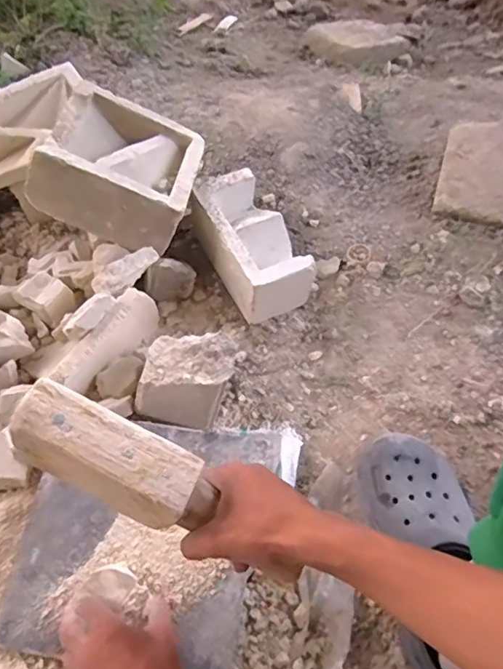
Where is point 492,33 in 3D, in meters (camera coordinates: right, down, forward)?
(0.618, -0.774, 1.415)

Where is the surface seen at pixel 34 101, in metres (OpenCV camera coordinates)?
(-0.353, -0.380, 0.897)

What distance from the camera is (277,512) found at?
41.2 centimetres

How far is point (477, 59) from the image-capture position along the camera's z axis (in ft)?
4.49

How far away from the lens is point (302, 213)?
89.0 centimetres

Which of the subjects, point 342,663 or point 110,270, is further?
point 110,270

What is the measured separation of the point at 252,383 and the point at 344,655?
33.7cm

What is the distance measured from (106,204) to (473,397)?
1.799 feet

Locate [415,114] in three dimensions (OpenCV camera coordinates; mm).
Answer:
(303, -407, 1019)

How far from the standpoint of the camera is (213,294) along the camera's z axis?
0.82 meters

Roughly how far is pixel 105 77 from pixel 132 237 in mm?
440

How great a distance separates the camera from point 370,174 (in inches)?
37.10

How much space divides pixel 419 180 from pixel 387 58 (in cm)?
54.5

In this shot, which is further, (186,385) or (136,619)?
(186,385)

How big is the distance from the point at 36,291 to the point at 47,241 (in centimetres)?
17.1

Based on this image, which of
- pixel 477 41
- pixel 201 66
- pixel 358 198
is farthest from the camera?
pixel 477 41

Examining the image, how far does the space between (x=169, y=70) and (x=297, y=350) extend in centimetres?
66.8

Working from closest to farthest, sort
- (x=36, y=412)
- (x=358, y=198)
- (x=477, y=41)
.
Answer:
(x=36, y=412)
(x=358, y=198)
(x=477, y=41)

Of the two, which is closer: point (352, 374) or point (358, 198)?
point (352, 374)

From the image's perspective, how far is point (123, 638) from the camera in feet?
1.48

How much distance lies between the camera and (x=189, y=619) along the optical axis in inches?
21.49

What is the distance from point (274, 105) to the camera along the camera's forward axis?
1.01 m

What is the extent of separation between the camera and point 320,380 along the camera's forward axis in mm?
759
